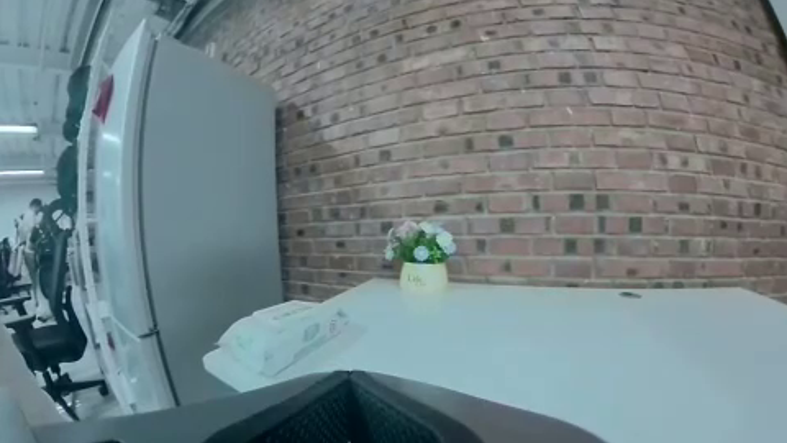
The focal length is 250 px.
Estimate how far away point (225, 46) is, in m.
1.030
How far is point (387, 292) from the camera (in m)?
0.631
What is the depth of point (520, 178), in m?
0.579
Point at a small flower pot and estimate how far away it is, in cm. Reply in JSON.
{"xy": [417, 276], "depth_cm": 59.8}
